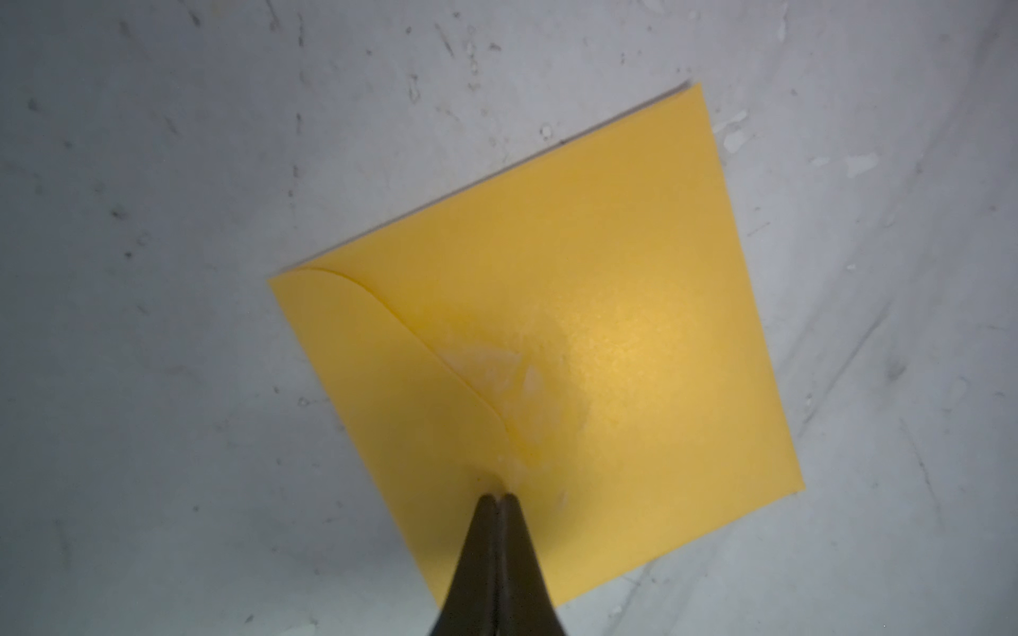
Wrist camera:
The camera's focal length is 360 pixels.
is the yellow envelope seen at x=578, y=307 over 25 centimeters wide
no

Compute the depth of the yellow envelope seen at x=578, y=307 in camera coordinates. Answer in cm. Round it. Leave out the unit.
9

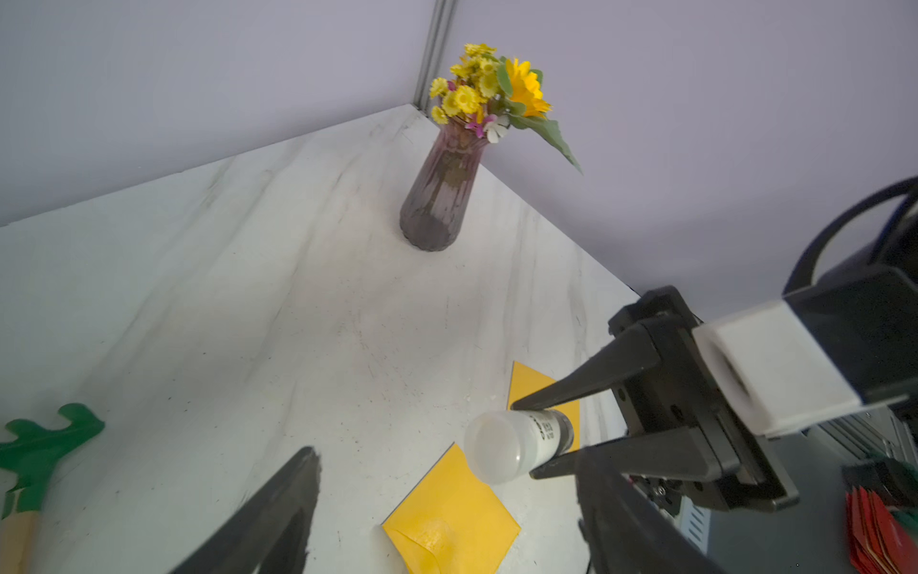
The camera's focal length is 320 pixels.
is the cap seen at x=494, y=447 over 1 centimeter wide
yes

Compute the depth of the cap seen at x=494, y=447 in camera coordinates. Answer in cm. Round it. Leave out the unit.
13

